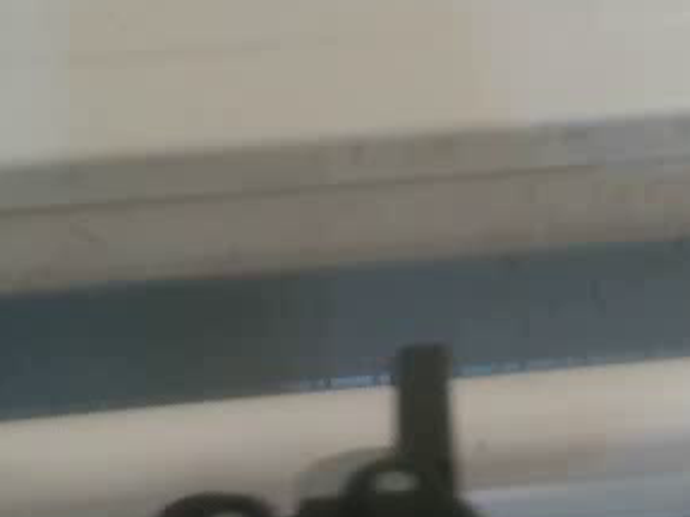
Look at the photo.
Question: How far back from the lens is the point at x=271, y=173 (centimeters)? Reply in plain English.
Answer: The point at x=271, y=173 appears at a camera distance of 26 centimeters.

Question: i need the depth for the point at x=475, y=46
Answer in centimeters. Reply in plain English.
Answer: The point at x=475, y=46 lies at roughly 27 centimeters from the camera.

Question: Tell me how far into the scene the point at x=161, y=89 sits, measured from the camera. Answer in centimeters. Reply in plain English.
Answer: The distance between the lens and the point at x=161, y=89 is 26 centimeters.

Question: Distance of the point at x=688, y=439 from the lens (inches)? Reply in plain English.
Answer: The point at x=688, y=439 sits 10 inches from the camera.

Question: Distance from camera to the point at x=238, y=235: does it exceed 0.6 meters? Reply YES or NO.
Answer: NO.

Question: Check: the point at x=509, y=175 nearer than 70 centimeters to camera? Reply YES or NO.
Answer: YES.

